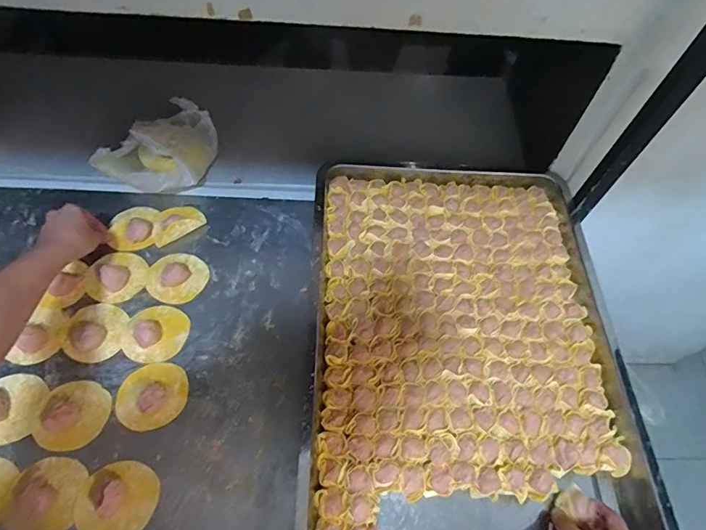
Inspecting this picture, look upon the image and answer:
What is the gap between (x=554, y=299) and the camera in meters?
0.59

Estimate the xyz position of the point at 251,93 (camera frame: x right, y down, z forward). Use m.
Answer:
(-0.177, -0.298, 0.760)

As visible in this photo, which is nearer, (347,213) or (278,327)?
(278,327)

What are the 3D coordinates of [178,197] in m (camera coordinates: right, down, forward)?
(-0.273, -0.105, 0.683)

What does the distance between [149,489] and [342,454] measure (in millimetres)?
214

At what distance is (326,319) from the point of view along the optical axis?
570mm

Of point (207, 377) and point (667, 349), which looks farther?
point (667, 349)

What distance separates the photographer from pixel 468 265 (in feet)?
2.01

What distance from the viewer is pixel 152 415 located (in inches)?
20.38

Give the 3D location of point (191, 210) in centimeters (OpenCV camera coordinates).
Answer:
(-24.4, -8.3, 66.1)

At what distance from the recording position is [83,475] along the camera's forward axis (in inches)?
19.00

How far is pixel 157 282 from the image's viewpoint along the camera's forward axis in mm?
602

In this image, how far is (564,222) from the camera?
2.177 feet

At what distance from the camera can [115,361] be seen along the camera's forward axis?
1.806 feet

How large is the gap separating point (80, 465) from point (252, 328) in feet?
0.79

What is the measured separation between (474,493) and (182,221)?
517mm

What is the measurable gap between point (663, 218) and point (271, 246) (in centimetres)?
70.4

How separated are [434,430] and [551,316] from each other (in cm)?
22.3

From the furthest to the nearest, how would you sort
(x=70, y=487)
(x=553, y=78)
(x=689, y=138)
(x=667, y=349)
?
(x=667, y=349) > (x=553, y=78) > (x=689, y=138) > (x=70, y=487)

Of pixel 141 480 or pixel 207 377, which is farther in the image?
pixel 207 377

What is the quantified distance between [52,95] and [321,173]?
620 mm

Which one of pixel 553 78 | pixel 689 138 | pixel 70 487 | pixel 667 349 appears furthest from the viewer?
pixel 667 349

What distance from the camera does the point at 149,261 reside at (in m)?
0.63
